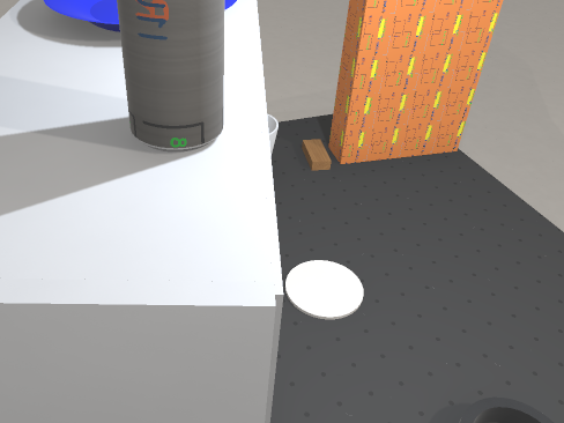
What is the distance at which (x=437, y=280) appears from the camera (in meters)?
0.668

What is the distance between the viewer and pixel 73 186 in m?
0.262

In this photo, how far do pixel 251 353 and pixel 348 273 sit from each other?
441mm

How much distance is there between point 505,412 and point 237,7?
445 millimetres

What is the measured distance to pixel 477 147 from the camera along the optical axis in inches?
108.16

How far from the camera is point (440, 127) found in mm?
870

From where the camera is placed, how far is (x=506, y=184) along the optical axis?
2.501 meters

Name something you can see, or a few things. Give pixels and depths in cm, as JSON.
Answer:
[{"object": "block", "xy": [316, 155], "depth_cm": 84.3}, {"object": "coaster", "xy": [324, 289], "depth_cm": 63.5}, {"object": "box", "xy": [415, 47], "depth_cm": 76.6}]

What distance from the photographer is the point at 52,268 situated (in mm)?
218

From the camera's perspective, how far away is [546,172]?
2.602m

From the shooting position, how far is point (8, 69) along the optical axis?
36.2 cm

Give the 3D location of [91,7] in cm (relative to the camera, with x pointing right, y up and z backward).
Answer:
(-16.7, 17.9, -46.2)

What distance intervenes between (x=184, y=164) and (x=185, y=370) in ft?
0.350

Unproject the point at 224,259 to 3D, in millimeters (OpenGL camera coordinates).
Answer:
(-25, -20, -230)
